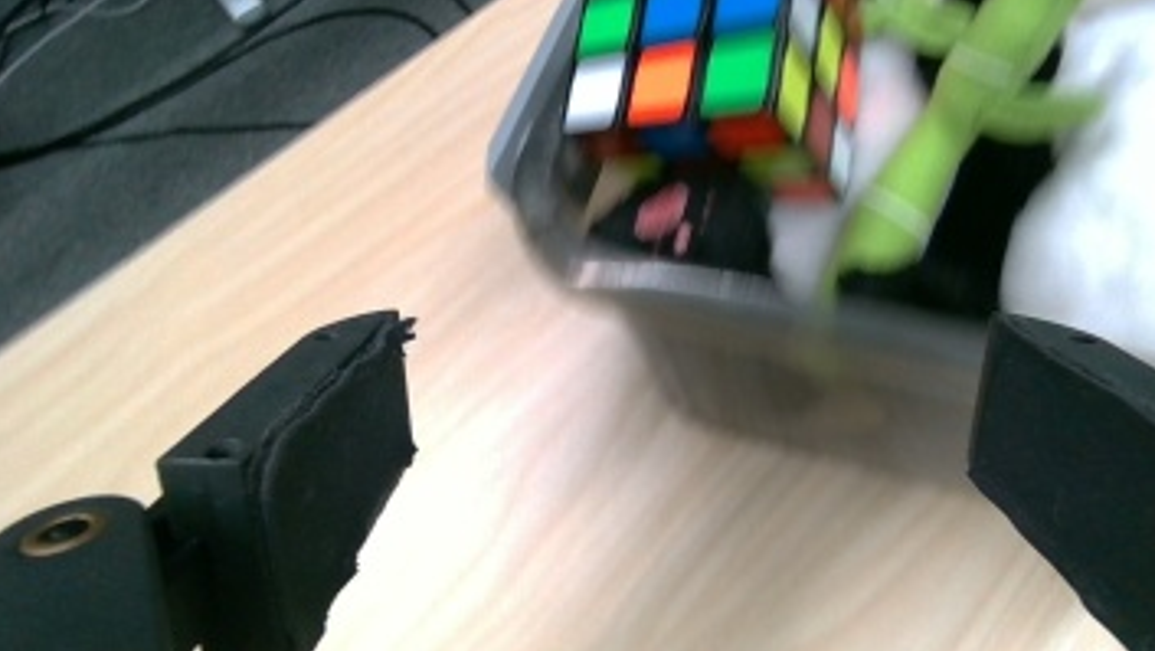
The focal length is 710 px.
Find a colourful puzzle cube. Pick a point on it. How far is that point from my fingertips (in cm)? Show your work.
Where the fingertips would meet: pixel (688, 361), depth ≈ 11.4 cm
Colourful puzzle cube: pixel (718, 44), depth ≈ 16.0 cm
Ahead = object depth − fingertip depth = 16.0 − 11.4 = 4.6 cm
Right of the fingertips ≈ 1.1 cm
Down from the fingertips ≈ -6.8 cm
Straight-line distance = √(ahead² + right² + down²) = √(4.6² + 1.1² + (-6.8)²) = 8.3 cm
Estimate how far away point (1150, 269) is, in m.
0.161
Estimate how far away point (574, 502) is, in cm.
26.6
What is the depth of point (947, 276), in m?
0.179
